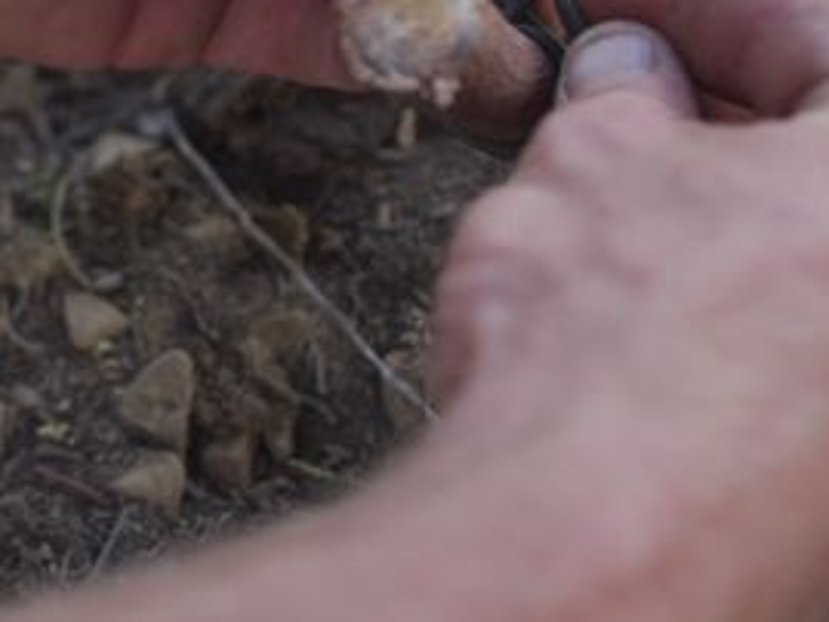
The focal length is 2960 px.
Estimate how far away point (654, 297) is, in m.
0.60
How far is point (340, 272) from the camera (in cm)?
83.2
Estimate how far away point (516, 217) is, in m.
0.62
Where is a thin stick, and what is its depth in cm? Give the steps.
Position in the image: (291, 266)
Opposite edges: (164, 115), (429, 417)
Size in the image = √((429 - 164)² + (417 - 115)²) = 402 px
True size ≈ 11.4 cm
Depth = focal length × true size / size in the image = 2960 × 11.4 / 402 = 83.9 cm
